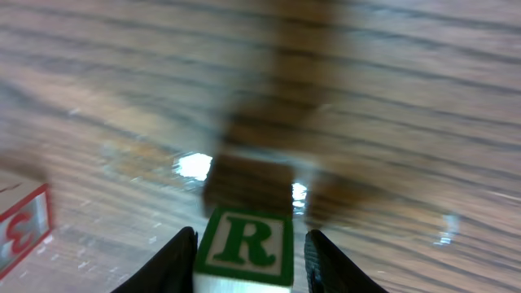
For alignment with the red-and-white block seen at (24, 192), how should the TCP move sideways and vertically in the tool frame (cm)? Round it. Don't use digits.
Left nine centimetres, then up one centimetre.
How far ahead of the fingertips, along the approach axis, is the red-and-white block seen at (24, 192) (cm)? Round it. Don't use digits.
One centimetre.
